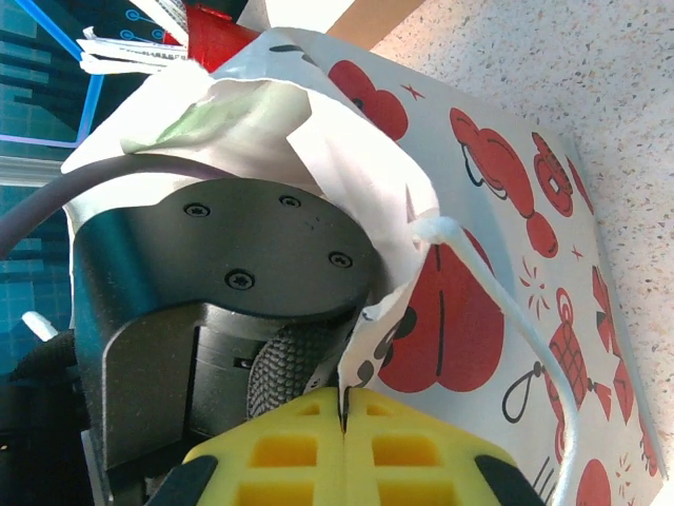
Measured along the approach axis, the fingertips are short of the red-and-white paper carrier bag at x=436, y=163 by 0.095 m.
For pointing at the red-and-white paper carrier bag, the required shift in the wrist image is up.
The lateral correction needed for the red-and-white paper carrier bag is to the right.
